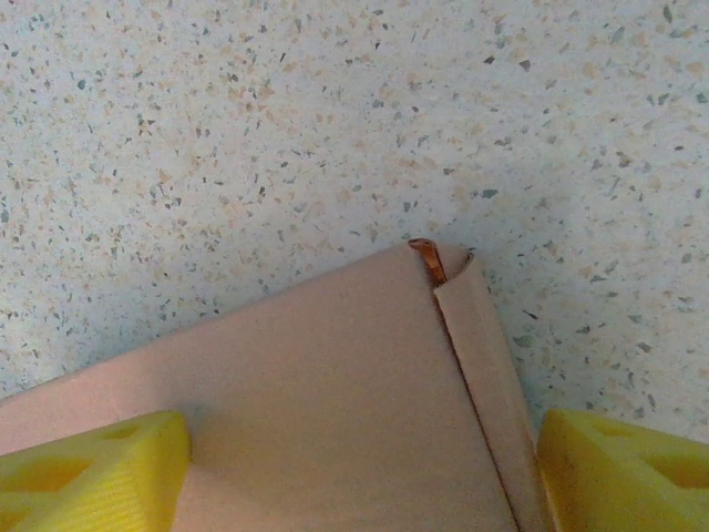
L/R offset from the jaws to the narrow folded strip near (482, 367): right: 23 millimetres
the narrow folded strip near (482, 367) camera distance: 85 millimetres
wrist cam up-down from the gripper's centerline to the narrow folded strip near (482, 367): up: 18 millimetres
